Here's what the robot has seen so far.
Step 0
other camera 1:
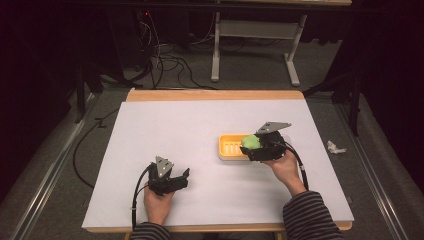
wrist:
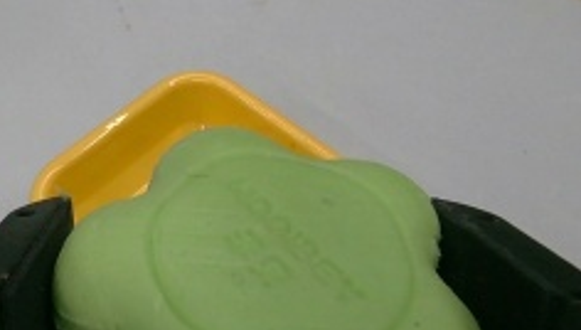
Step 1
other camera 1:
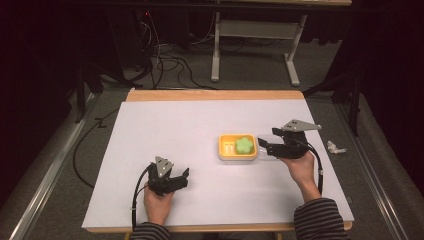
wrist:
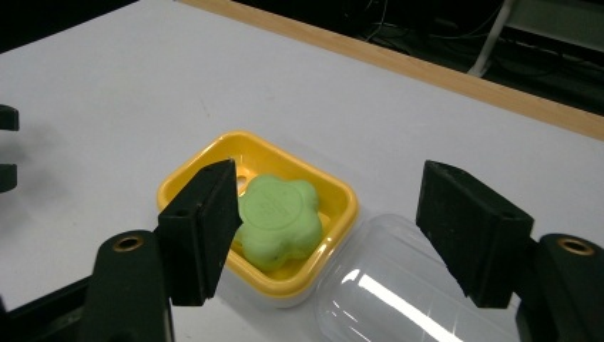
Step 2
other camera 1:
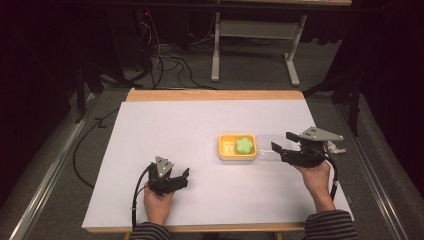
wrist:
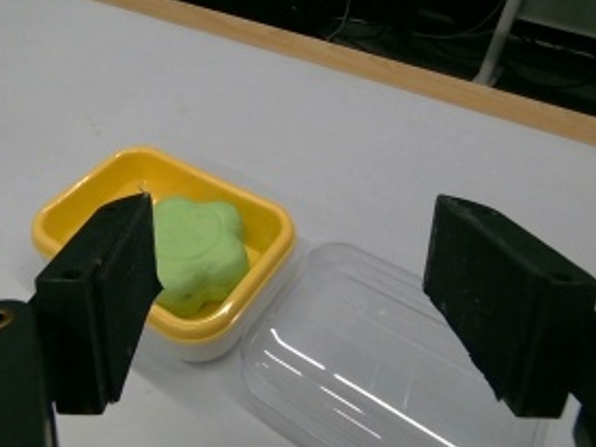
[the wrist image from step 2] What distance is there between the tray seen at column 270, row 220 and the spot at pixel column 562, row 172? about 8.7 in
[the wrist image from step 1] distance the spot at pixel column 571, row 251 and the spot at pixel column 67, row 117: about 16.4 in
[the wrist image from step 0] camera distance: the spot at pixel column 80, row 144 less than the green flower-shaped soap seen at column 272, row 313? no
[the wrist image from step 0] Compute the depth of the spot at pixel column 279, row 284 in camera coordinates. about 2.8 in
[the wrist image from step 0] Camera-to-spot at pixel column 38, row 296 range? about 2.8 in
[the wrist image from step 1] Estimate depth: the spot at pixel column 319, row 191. about 9.1 in
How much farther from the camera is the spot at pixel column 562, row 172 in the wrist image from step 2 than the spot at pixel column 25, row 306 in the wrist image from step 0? 10.9 in
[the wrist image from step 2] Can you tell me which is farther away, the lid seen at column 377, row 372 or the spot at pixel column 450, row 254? the lid seen at column 377, row 372
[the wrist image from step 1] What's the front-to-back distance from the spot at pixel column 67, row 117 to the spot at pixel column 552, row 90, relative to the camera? about 44.8 in
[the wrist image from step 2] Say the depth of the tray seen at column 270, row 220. about 10.2 in
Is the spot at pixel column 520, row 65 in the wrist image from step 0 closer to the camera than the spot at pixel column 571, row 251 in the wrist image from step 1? no
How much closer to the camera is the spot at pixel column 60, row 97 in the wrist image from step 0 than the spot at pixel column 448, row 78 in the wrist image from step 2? 8.6 in
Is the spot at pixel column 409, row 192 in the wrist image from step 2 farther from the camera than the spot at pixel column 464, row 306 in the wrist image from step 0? yes
